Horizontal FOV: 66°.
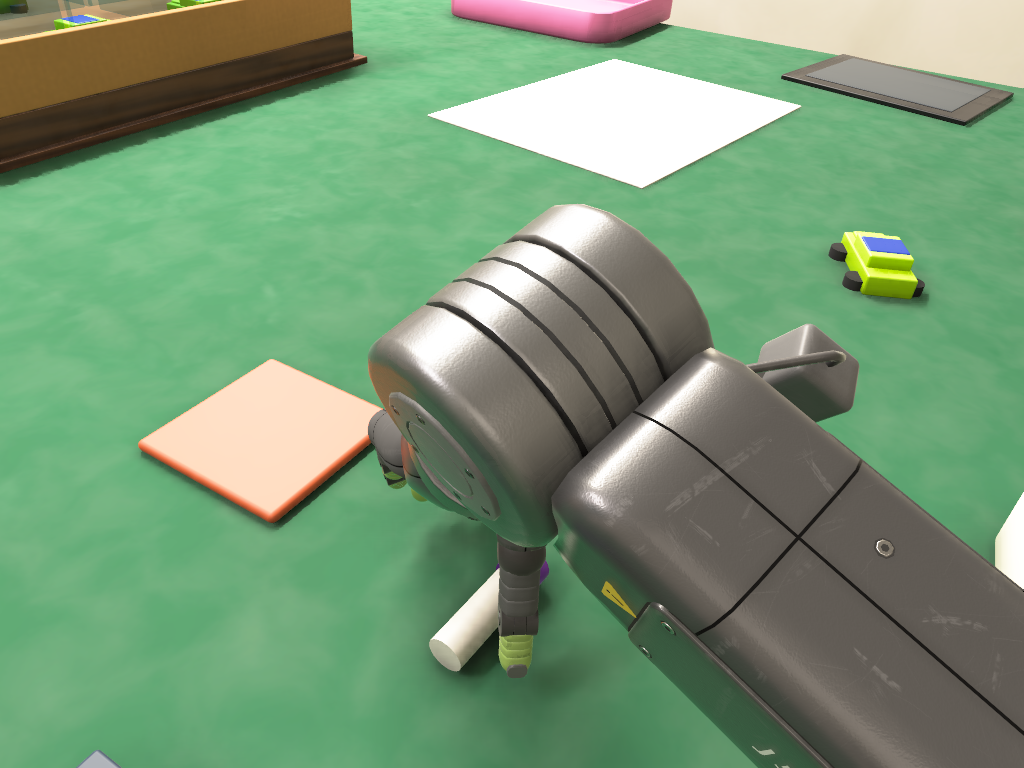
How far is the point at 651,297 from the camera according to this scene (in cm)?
18.8

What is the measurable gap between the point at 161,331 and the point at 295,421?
6.72 inches

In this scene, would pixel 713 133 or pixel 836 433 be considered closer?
pixel 836 433

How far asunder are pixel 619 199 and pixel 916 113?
632mm

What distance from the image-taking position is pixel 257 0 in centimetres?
104.9

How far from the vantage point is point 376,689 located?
376 mm

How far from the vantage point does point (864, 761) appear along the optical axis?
0.480ft

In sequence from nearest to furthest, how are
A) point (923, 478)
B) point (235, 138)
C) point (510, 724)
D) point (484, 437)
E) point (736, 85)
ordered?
point (484, 437), point (510, 724), point (923, 478), point (235, 138), point (736, 85)

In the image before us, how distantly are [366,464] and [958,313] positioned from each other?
1.790 ft

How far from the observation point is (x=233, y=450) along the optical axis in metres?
0.49

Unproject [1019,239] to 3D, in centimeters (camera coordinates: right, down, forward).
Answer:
(54.4, -15.5, 84.4)

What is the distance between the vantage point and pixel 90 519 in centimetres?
45.2

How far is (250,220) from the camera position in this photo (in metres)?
0.78

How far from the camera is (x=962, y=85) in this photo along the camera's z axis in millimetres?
1315

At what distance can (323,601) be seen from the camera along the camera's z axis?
0.42 metres

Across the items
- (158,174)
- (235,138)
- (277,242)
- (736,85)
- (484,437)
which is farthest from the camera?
(736,85)

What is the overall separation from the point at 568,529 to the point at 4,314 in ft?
1.99

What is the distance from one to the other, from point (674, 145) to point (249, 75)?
586 mm

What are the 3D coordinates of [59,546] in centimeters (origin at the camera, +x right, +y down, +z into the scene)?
(-25.0, 9.0, 43.5)

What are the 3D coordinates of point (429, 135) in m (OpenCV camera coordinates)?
(-0.105, -0.317, 1.002)

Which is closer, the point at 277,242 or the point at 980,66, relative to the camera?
the point at 277,242

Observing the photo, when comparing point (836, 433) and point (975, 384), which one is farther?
point (975, 384)

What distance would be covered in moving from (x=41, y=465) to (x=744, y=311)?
0.55 metres
